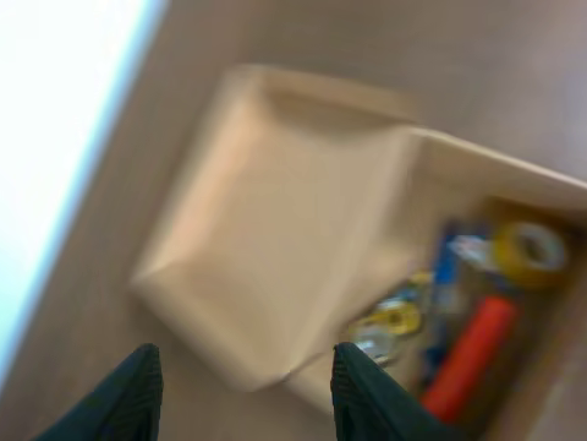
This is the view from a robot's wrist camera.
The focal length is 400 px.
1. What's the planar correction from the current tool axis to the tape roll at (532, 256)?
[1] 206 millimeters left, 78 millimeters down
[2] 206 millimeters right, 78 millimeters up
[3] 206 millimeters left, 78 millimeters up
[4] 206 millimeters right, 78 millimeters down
[4] 206 millimeters right, 78 millimeters down
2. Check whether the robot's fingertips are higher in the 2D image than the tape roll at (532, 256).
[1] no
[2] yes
[1] no
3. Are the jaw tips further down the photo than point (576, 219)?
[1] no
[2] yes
[2] yes
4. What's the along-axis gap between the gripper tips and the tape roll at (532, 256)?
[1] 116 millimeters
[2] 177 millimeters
[2] 177 millimeters
